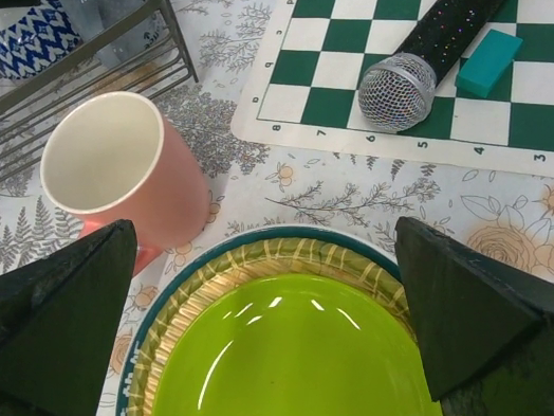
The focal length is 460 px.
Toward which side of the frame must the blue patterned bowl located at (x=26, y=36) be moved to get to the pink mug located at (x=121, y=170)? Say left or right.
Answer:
right
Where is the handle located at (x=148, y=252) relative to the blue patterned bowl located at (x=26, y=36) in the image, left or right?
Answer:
right
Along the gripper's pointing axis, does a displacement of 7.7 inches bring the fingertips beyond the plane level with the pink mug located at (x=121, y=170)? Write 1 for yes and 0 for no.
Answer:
1
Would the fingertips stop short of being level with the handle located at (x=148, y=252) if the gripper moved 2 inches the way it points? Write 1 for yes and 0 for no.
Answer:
1
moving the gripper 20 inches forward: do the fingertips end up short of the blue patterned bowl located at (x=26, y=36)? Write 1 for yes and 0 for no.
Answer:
0
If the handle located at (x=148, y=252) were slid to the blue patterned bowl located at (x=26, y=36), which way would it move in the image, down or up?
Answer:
up
